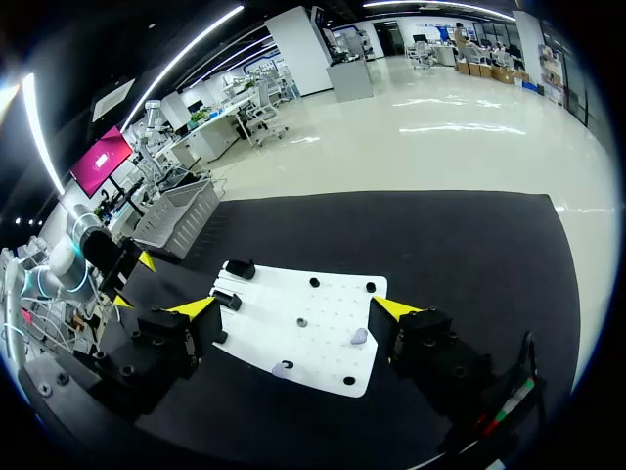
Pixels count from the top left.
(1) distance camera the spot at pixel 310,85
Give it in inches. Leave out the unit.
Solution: 160.7
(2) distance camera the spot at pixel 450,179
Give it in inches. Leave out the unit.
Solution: 48.7
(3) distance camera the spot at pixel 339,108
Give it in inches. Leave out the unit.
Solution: 121.1
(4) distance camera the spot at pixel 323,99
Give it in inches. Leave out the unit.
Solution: 153.0
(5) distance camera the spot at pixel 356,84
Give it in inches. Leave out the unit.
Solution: 114.9
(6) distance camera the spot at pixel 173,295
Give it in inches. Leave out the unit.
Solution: 15.5
